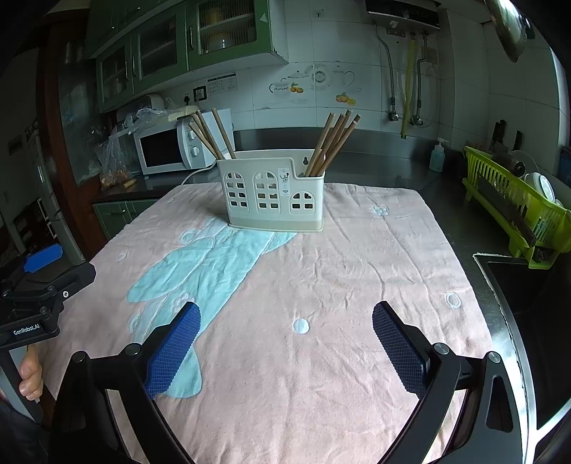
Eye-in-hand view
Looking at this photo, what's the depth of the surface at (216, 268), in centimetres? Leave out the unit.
34.6

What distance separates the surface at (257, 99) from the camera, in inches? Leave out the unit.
38.1

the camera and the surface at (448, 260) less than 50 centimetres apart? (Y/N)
Y.

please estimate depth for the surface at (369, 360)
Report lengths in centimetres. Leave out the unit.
20.6

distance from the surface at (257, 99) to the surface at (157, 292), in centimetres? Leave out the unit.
106.5

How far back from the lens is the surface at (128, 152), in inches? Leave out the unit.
38.4

